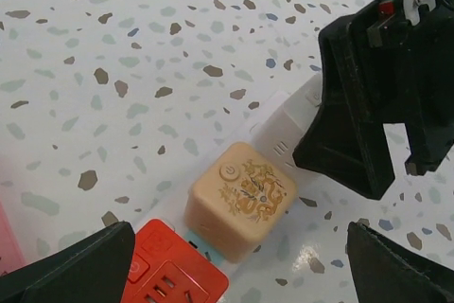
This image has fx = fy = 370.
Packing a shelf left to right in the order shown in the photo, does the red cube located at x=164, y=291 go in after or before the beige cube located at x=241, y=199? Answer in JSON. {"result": "before"}
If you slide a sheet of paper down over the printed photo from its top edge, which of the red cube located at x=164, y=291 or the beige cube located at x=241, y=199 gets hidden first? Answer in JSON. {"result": "the beige cube"}
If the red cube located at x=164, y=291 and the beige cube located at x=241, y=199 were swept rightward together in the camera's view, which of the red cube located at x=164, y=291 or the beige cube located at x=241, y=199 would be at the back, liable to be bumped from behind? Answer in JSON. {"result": "the red cube"}
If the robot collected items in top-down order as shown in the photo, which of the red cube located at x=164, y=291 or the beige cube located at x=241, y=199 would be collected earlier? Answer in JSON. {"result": "the beige cube"}
